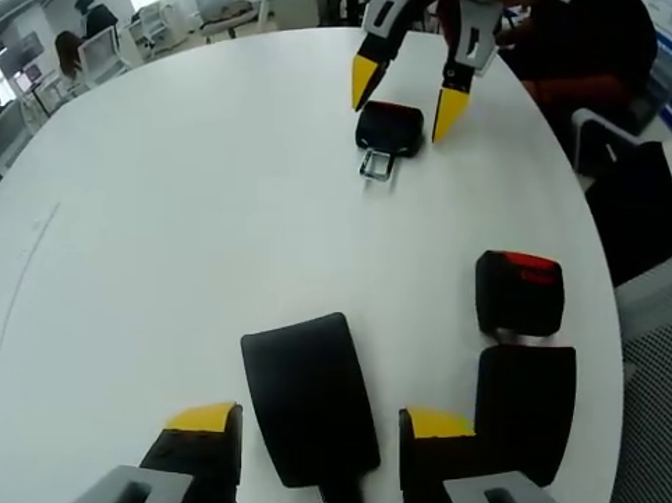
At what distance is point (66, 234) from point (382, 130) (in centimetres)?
30.1

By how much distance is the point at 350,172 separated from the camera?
0.671 feet

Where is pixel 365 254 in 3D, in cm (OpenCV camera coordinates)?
(1.7, 0.2, 17.0)

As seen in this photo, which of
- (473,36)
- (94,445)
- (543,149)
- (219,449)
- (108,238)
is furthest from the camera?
(543,149)

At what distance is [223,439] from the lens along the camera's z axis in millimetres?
73

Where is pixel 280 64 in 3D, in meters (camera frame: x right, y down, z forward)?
(-0.064, -0.235, 0.311)

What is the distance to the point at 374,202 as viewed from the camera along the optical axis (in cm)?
19.0

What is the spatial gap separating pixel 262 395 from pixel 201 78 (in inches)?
15.30

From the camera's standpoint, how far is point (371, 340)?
0.475 ft

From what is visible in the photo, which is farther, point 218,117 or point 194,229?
point 218,117

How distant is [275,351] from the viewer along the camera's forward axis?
12.0 centimetres

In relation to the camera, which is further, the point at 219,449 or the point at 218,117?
the point at 218,117

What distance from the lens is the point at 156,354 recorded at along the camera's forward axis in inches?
5.58

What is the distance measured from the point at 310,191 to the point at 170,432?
0.164 metres

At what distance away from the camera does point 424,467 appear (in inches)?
2.50

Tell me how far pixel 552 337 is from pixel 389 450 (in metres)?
0.116

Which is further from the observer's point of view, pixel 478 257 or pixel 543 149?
pixel 543 149

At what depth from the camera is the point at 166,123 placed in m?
0.264

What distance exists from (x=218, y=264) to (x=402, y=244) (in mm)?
112

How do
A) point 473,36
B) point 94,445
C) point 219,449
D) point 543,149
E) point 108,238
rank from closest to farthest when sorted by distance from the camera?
point 219,449
point 94,445
point 473,36
point 108,238
point 543,149

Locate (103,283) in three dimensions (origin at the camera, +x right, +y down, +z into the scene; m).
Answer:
(-0.170, 0.022, 0.167)

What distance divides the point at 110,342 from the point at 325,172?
0.190m

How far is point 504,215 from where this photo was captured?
18.3cm
